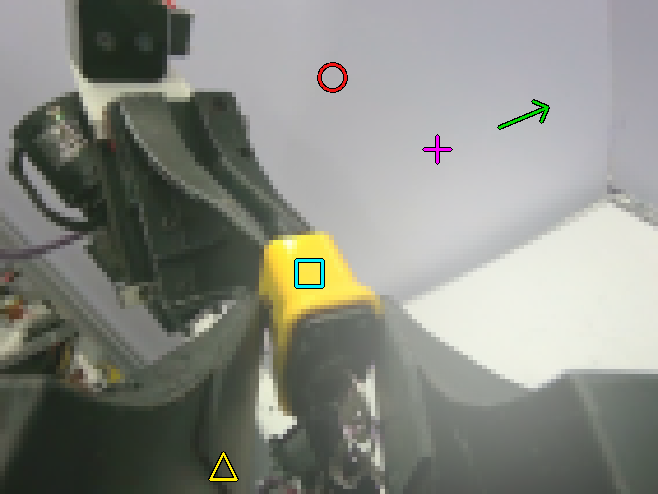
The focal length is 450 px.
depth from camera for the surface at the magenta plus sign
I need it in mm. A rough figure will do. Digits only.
796

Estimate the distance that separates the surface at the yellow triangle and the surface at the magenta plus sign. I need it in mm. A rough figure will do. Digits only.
775

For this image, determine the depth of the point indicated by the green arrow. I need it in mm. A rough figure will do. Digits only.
816

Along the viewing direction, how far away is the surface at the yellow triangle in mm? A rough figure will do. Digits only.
81

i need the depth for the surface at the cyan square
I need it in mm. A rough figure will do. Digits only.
122

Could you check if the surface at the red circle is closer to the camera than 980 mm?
yep

